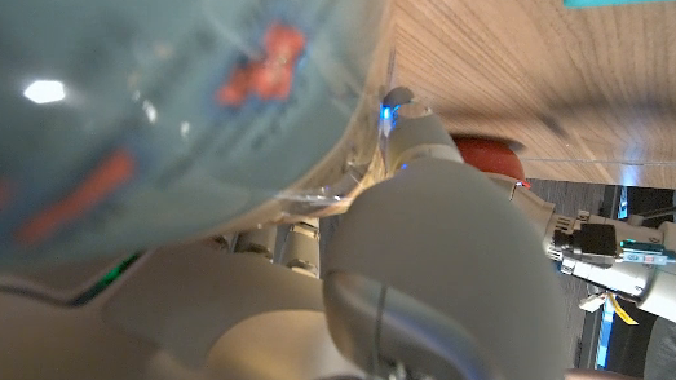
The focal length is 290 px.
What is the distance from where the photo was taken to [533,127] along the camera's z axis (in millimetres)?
375

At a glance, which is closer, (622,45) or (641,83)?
(622,45)

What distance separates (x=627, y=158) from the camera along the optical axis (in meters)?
0.44

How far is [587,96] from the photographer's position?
273 mm

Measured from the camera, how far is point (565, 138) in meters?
0.40

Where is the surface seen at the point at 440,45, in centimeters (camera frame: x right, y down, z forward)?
(7.6, -10.1, 22.5)

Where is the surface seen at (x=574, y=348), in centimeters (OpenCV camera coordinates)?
(110.7, 69.1, 150.6)

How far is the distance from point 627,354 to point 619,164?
4.474 ft

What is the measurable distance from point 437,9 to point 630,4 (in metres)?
0.09

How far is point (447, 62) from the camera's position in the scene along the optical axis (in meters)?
0.25

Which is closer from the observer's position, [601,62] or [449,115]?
[601,62]

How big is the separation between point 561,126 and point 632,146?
10.6 cm

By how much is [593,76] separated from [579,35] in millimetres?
64

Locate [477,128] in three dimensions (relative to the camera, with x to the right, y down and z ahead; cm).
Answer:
(18.6, -7.7, 40.9)

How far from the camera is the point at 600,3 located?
0.09 m

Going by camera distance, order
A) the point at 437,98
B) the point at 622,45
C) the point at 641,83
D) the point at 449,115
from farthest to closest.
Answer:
the point at 449,115, the point at 437,98, the point at 641,83, the point at 622,45

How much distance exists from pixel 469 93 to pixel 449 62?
69mm

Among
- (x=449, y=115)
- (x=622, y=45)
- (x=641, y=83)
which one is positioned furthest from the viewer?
(x=449, y=115)

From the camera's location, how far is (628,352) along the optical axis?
53.65 inches

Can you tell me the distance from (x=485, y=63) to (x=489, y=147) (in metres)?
0.23

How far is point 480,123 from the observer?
1.284 ft

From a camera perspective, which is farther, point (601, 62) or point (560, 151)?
point (560, 151)

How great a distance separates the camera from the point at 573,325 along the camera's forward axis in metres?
1.53
